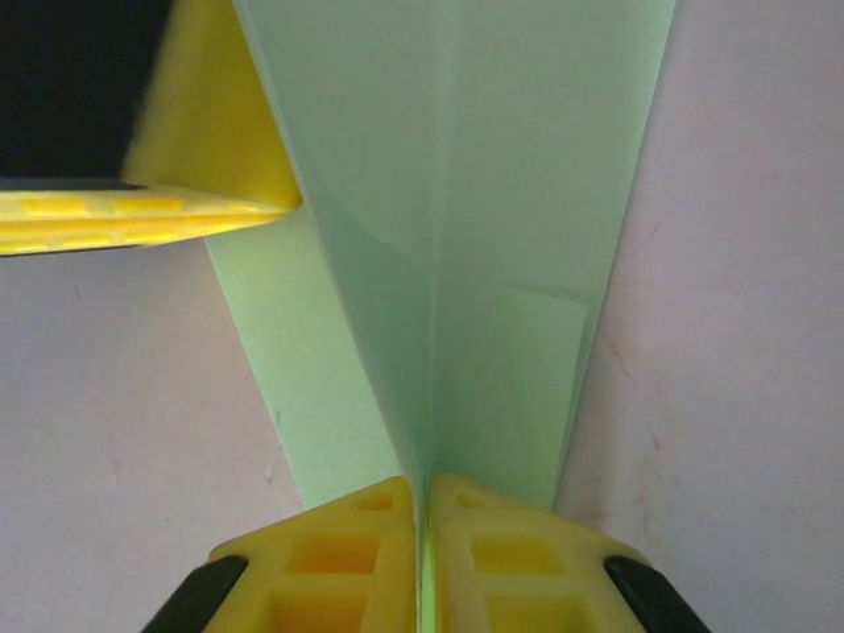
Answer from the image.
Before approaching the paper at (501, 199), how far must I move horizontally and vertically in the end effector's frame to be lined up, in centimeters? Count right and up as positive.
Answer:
1.4, 4.7
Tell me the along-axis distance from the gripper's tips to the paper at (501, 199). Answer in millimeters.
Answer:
33
